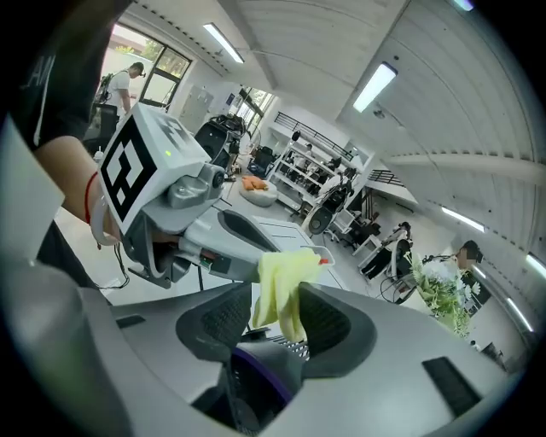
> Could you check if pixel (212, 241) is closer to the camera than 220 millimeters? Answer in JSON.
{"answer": true}
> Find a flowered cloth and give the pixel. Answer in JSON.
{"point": null}
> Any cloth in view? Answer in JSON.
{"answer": true}
